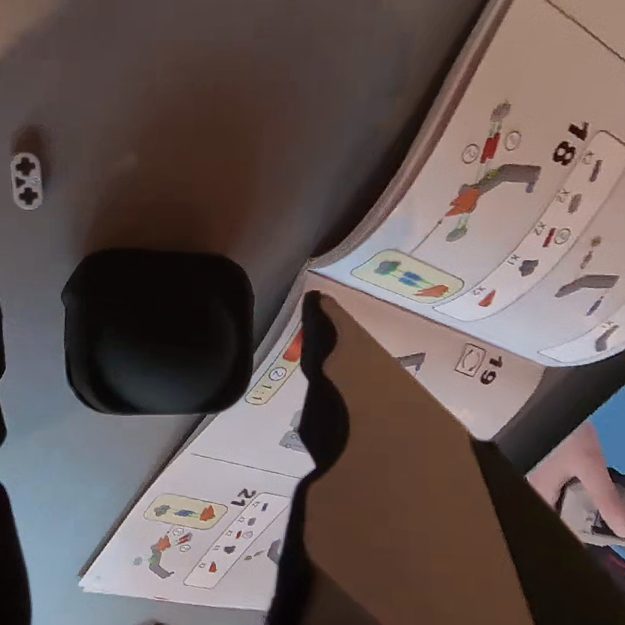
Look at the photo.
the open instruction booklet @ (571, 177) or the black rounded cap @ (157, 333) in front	black rounded cap
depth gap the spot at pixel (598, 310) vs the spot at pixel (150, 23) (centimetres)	8.9
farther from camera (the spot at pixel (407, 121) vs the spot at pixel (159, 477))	spot at pixel (159, 477)
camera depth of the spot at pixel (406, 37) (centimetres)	17.4
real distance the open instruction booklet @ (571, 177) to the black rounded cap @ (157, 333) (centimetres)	12.7
